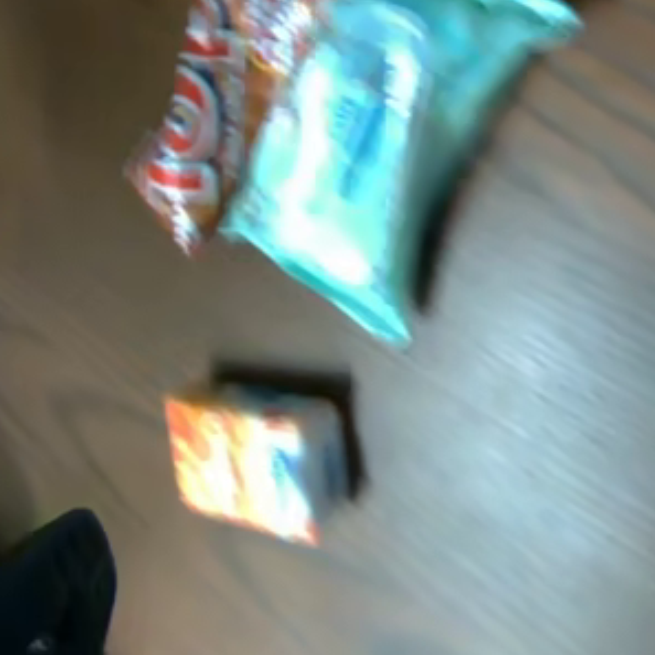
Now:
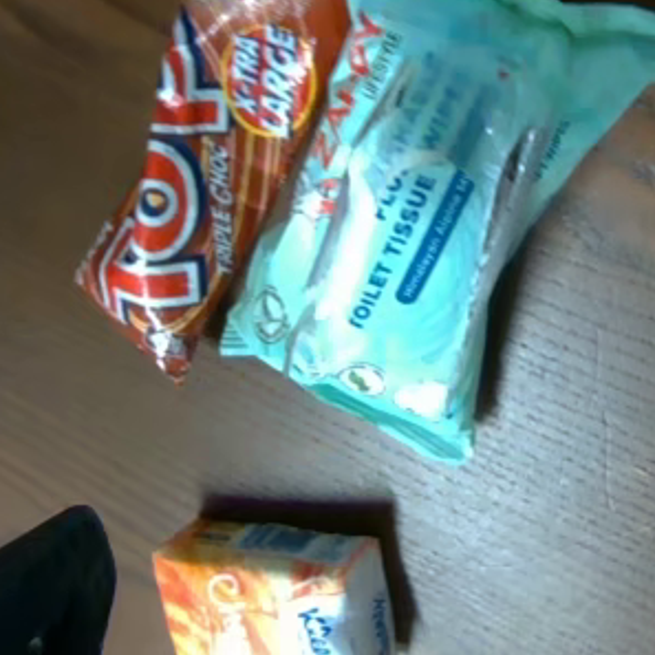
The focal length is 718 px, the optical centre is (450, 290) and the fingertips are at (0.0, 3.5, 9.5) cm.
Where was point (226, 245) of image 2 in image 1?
[233, 154]
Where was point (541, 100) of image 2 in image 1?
[446, 50]
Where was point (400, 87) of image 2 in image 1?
[341, 33]
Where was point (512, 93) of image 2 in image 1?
[422, 43]
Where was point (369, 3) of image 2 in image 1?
out of view
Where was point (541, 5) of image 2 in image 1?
out of view
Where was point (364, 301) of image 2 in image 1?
[316, 195]
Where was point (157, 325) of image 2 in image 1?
[179, 210]
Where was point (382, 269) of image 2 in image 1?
[328, 172]
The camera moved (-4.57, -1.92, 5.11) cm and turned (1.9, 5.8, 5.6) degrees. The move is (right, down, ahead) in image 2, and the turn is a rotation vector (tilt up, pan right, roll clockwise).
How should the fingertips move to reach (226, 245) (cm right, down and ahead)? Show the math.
Match in image 1: (233, 154)
Lens distortion: small
Corrected for the turn = (233, 154) rotated by (-1.9, -5.8, -5.6) degrees = (141, 200)
Parallax in x = 141 − 226 = -85 px
Pixels from centre = 141 − 450 = -309 px
Depth = (focal length × move right − pixels from centre × move ahead) / parallax = (718 × (-4.57) − (-309) × 5.11) / (-85) = (-3281.26 − (-1578.99)) / (-85) = -1702.27 / (-85) = 20.0 cm
Right of the camera = (x − centre x) × depth / focal length = (226 − 450) × 20.0 / 718 = -6.2 cm
Down from the camera = (y − centre y) × depth / focal length = (245 − 290) × 20.0 / 718 = -1.3 cm
Offset = (right, down, depth) − fingertips = (-6.2, -1.3, 20.0) − (0.0, 3.5, 9.5) = (-6.2, -4.8, 10.5) cm
Between the fingers? no
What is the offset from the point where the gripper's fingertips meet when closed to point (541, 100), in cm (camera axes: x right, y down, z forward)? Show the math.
Match in image 1: (446, 50)
Lens distortion: small
Corrected for the turn = (446, 50) rotated by (-1.9, -5.8, -5.6) degrees = (351, 80)
Parallax in x = 351 − 541 = -190 px
Pixels from centre = 351 − 450 = -99 px
Depth = (focal length × move right − pixels from centre × move ahead) / parallax = (718 × (-4.57) − (-99) × 5.11) / (-190) = (-3281.26 − (-505.89)) / (-190) = -2775.37 / (-190) = 14.6 cm
Right of the camera = (x − centre x) × depth / focal length = (541 − 450) × 14.6 / 718 = 1.9 cm
Down from the camera = (y − centre y) × depth / focal length = (100 − 290) × 14.6 / 718 = -3.9 cm
Offset = (right, down, depth) − fingertips = (1.9, -3.9, 14.6) − (0.0, 3.5, 9.5) = (1.9, -7.4, 5.1) cm
Between the fingers? no
